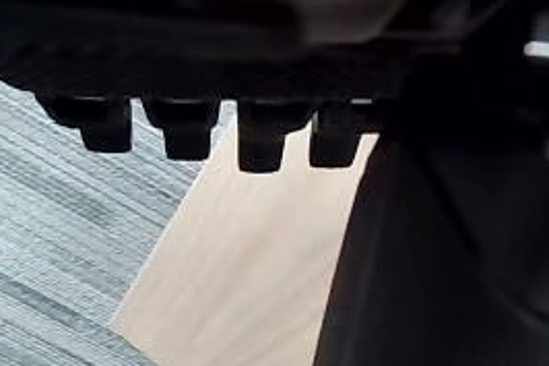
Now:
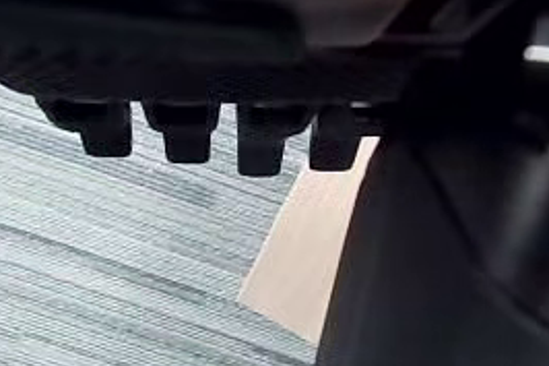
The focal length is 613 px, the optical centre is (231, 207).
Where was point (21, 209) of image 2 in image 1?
out of view
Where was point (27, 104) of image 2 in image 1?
out of view
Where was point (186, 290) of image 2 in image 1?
[57, 308]
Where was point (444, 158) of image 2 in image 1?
on the gripper
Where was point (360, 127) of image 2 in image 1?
on the gripper
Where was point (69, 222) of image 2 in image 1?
out of view
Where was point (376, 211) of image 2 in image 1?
on the gripper
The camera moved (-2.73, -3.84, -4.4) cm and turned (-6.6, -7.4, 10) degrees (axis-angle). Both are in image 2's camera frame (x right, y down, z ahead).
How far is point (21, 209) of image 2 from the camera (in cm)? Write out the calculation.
In image 1: out of view, so can't triangulate
Depth ≈ 62.5 cm
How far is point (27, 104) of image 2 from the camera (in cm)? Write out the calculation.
In image 1: out of view, so can't triangulate
Depth ≈ 69.9 cm
